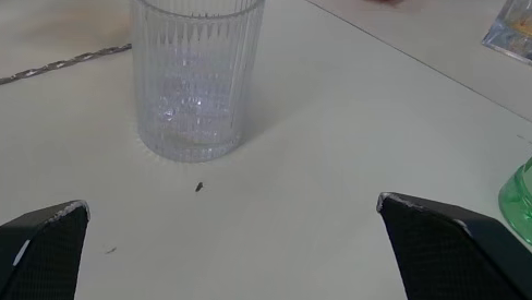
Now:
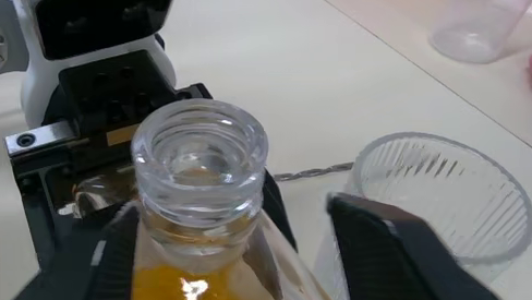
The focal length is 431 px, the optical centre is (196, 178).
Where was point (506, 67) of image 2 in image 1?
out of view
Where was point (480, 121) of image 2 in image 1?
out of view
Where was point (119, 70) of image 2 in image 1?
out of view
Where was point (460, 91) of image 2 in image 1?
out of view
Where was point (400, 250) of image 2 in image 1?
on the gripper
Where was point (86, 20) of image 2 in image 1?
out of view
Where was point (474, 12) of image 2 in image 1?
out of view
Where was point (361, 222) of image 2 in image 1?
on the gripper
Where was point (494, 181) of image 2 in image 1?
out of view
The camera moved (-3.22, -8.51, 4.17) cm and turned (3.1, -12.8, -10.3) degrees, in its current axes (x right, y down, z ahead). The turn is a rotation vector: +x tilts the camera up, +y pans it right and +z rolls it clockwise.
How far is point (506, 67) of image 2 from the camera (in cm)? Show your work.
Match in image 1: out of view, so can't triangulate
Depth ≈ 40.2 cm
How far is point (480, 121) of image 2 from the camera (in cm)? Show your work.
Match in image 1: out of view, so can't triangulate
Depth ≈ 34.2 cm
